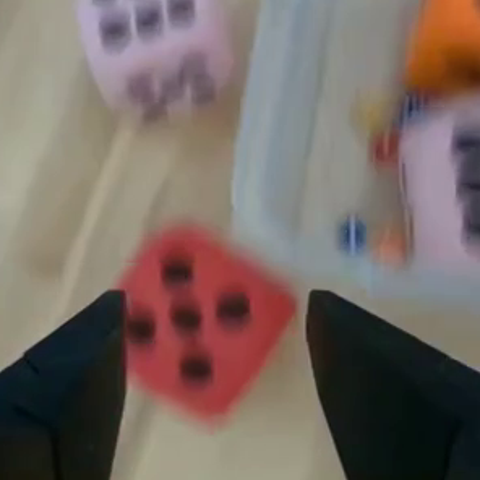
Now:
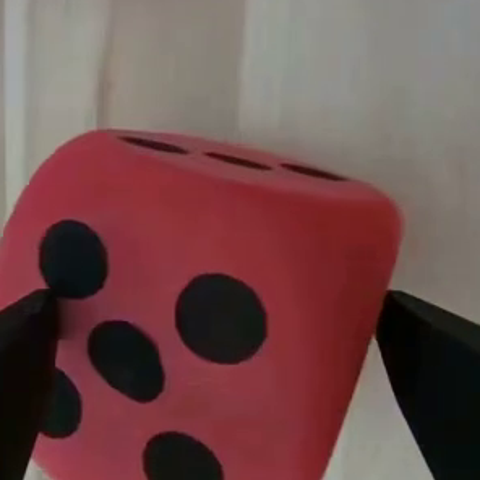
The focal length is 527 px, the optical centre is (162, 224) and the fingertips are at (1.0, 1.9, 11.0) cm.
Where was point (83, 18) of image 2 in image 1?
[154, 169]
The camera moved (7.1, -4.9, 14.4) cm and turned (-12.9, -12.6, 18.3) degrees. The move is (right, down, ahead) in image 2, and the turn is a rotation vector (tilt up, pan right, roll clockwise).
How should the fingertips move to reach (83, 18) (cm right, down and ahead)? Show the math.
Same point in image 1: (154, 169)
Lens distortion: small
Corrected for the turn = (154, 169) rotated by (12.9, 12.6, -18.3) degrees = (234, 30)
Parallax in x = 234 − 83 = 151 px
Pixels from centre = 234 − 162 = 72 px
Depth = (focal length × move right − pixels from centre × move ahead) ÷ parallax = (527 × 7.1 − 72 × 14.4) ÷ 151 = (3741.7 − 1036.8) ÷ 151 = 2704.9 ÷ 151 = 17.9 cm
Right of the camera = (x − centre x) × depth ÷ focal length = (83 − 162) × 17.9 ÷ 527 = -2.7 cm
Down from the camera = (y − centre y) × depth ÷ focal length = (18 − 224) × 17.9 ÷ 527 = -7.0 cm
From the fingertips = (right, down, depth) − fingertips = (-2.7, -7.0, 17.9) − (1.0, 1.9, 11.0) = (-3.7, -8.9, 6.9) cm
Would closing now pinch that exact spot? no
